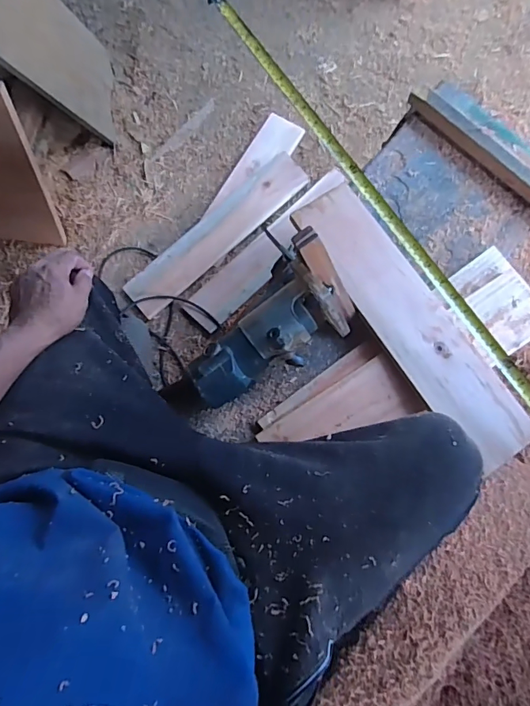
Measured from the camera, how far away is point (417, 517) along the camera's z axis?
0.456m

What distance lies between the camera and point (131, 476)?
0.479 metres

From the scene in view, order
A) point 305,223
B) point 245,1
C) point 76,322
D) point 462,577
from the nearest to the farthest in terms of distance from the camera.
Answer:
point 76,322 < point 305,223 < point 462,577 < point 245,1

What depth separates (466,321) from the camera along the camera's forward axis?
544 millimetres

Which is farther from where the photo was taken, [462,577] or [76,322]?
[462,577]

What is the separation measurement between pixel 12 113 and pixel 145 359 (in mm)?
620

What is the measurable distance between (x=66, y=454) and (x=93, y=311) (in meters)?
0.196

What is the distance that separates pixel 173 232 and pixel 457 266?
72.7 cm

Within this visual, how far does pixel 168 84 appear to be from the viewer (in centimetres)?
121.2

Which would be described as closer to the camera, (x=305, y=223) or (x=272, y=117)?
(x=305, y=223)

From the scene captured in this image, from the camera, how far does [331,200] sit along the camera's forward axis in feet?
2.221

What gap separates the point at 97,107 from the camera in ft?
3.682

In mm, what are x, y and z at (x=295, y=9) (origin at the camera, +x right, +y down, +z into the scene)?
(88, -981, 1284)

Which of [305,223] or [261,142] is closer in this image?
[305,223]

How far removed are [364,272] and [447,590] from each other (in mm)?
543

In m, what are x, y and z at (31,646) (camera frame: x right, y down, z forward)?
(-0.128, 0.160, 0.246)

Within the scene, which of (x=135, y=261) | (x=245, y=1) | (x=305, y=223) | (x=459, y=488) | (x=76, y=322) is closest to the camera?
(x=459, y=488)

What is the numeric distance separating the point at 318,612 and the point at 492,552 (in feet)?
1.566

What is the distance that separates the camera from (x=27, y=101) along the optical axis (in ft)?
3.305

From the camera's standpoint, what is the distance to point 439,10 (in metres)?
1.336

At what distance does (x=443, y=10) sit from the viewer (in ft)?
4.399

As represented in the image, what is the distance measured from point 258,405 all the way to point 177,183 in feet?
2.619

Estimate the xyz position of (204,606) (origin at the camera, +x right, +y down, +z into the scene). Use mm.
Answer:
(-47, 196, 348)
